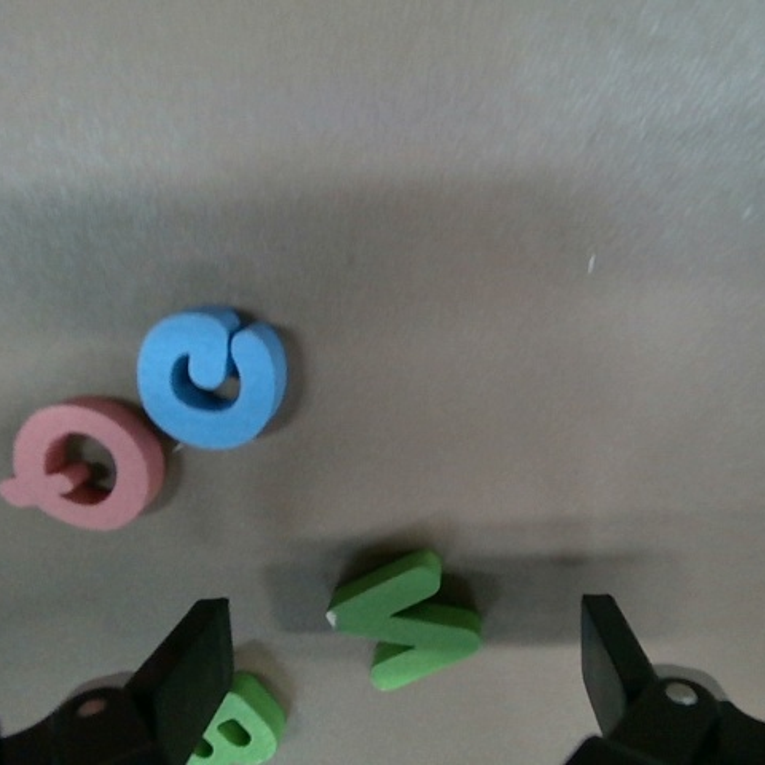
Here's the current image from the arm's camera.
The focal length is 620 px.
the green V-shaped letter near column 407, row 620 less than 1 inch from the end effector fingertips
yep
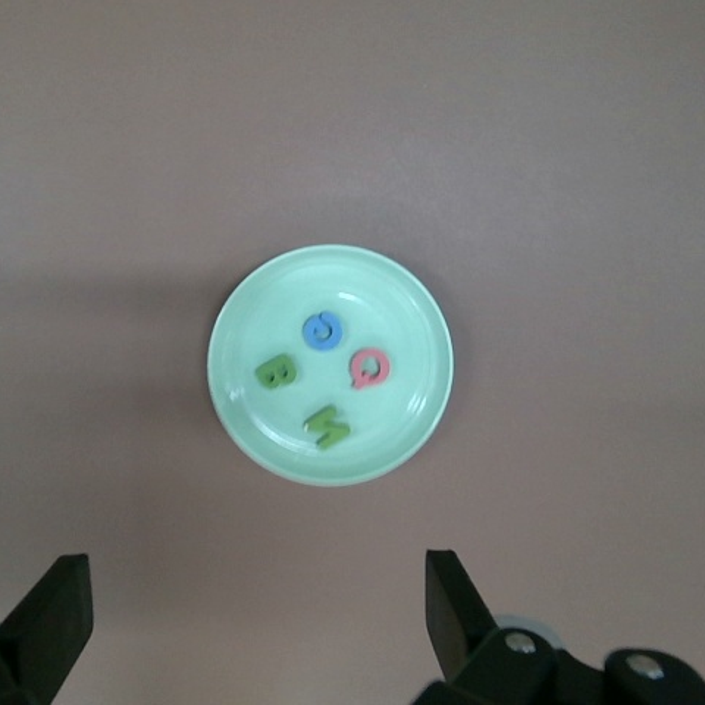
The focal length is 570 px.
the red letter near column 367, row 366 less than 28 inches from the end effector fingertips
yep
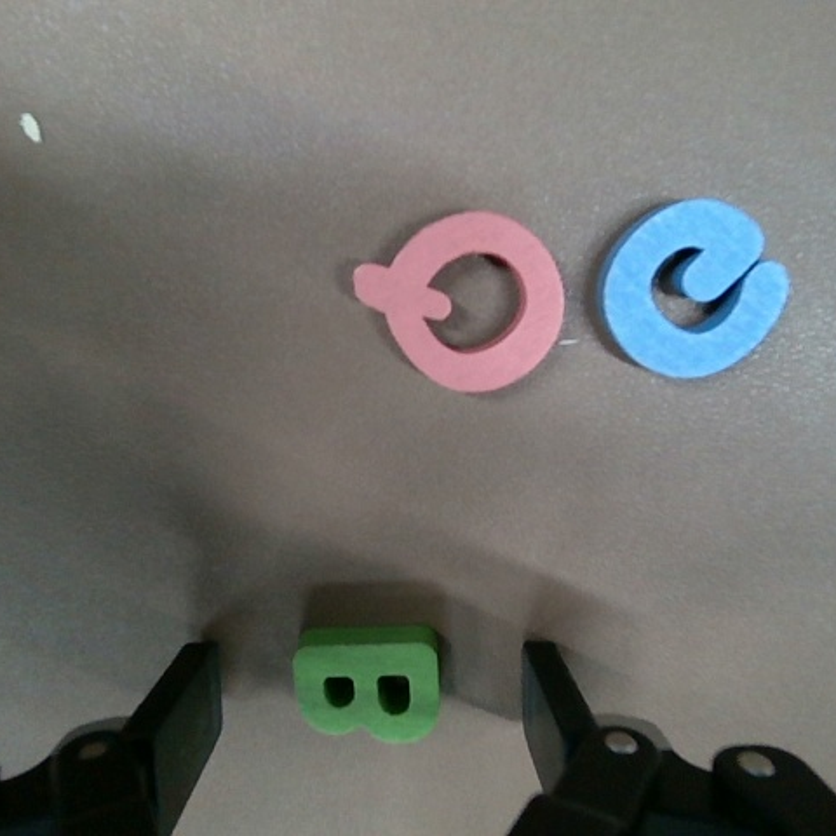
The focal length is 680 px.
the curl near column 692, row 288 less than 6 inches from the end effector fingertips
yep
